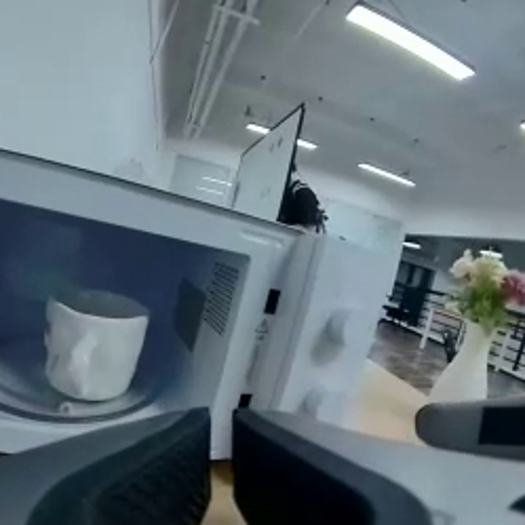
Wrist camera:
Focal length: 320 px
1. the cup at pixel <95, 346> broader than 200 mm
no
